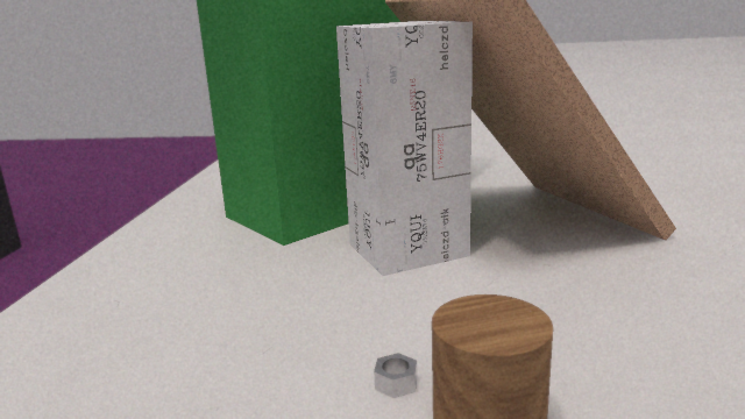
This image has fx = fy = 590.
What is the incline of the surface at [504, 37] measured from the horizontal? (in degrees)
49
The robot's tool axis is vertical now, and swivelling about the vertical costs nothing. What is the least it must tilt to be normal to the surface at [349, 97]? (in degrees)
90
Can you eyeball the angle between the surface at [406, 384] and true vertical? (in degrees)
0
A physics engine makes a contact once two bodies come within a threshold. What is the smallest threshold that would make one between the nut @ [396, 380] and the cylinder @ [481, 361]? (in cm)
0.8
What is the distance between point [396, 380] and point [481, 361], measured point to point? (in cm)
4.1
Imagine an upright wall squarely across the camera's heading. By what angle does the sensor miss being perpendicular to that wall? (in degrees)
71
